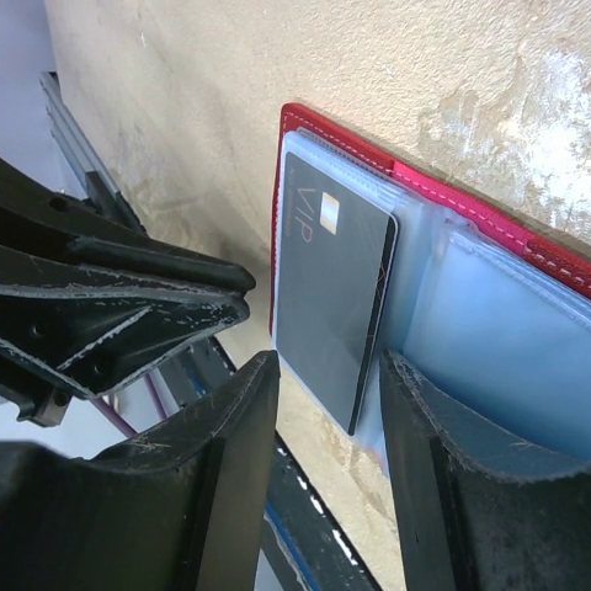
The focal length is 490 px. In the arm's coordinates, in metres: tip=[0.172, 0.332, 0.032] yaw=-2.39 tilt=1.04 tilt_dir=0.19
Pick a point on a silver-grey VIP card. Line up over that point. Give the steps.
Silver-grey VIP card: at (336, 240)
Spot straight below the gripper: (353, 351)
Offset right in the image ≈ -0.007 m
Offset up in the image ≈ 0.035 m
Image right, in the arm's axes = (cos(yaw), sin(yaw)) = (cos(-2.39), sin(-2.39)) = (-0.731, -0.683)
Image up, in the arm's axes = (-sin(yaw), cos(yaw)) = (0.683, -0.731)
Move = offset right × image right + offset up × image up = -0.007 × (-0.731, -0.683) + 0.035 × (0.683, -0.731) = (0.029, -0.021) m
Goal = tip + move = (0.172, 0.332) + (0.029, -0.021) = (0.201, 0.311) m
Length of the move = √(0.029² + (-0.021)²) = 0.036 m
Lined up before moving (within 0.02 m)? 0.036 ≥ 0.02, so no
